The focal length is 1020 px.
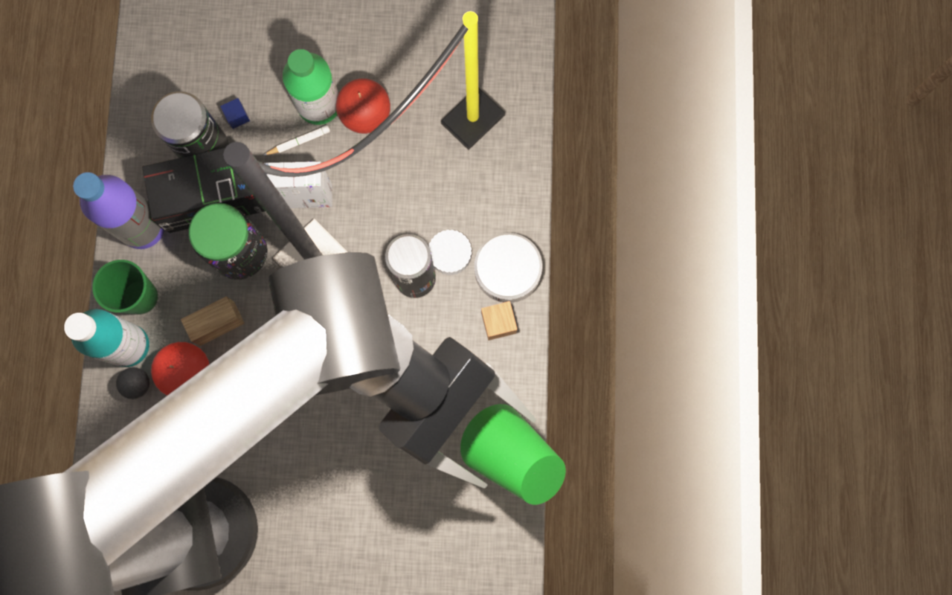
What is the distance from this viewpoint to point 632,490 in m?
1.90

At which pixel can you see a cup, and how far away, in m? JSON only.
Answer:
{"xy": [512, 454], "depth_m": 1.114}

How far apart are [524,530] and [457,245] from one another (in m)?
0.36

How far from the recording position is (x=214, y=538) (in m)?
1.15

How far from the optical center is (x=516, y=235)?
4.205 ft

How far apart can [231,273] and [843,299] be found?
1.47 m

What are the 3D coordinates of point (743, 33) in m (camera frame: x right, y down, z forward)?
(0.313, -0.309, 1.195)

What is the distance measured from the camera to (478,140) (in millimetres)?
1335

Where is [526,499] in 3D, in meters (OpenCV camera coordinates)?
(0.055, 0.220, 1.110)

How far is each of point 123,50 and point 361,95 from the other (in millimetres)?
346

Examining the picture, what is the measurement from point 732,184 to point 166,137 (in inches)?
26.41

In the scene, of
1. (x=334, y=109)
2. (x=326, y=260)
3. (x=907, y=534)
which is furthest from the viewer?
(x=907, y=534)

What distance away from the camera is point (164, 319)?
1.30m

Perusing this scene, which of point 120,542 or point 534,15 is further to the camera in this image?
point 534,15

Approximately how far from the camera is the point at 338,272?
91.8 centimetres

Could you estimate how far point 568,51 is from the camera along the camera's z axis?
7.660 ft

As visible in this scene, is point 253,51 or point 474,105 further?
point 253,51

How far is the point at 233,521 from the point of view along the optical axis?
4.001 ft

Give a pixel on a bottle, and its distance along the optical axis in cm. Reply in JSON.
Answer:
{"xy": [108, 338], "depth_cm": 117.0}
